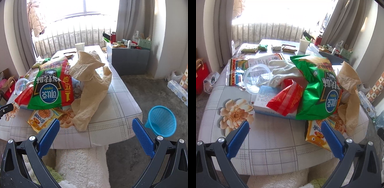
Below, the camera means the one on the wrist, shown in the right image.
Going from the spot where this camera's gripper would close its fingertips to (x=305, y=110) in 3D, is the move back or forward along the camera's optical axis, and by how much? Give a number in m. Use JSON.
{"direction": "forward", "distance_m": 0.054}

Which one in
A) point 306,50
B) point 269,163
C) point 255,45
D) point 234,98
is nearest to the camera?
point 269,163

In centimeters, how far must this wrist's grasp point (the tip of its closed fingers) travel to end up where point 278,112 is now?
3.6

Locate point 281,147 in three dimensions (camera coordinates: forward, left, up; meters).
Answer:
(0.160, 0.016, -0.112)

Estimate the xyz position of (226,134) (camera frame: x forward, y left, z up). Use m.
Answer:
(0.145, 0.138, -0.088)

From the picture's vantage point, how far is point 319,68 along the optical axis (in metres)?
0.200

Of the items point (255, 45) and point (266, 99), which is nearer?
point (266, 99)

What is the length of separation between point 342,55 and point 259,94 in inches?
51.70

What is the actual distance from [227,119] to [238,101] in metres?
0.058

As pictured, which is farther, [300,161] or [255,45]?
[255,45]

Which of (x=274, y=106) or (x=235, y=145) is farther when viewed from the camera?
(x=274, y=106)

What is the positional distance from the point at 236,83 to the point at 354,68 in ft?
4.870

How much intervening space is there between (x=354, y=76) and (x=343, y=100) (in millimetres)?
93

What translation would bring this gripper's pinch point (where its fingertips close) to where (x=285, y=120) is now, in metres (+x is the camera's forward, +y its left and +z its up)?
(0.079, 0.002, -0.023)

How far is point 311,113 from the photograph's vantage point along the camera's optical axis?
185 mm

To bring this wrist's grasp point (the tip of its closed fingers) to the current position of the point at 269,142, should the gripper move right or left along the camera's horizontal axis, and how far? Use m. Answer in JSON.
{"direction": "left", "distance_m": 0.032}

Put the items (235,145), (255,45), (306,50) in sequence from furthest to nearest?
(306,50)
(255,45)
(235,145)

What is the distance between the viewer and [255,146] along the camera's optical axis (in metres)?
0.149

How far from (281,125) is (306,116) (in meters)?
0.062

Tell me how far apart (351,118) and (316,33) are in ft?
5.506

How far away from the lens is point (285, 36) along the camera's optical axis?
185.4cm

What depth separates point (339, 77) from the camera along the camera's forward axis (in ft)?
0.839

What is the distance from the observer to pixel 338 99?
22.0 centimetres

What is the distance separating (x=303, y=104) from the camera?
0.190 m

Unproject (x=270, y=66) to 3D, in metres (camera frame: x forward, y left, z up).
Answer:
(0.277, 0.064, 0.091)

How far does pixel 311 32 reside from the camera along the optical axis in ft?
5.888

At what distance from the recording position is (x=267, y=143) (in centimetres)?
16.0
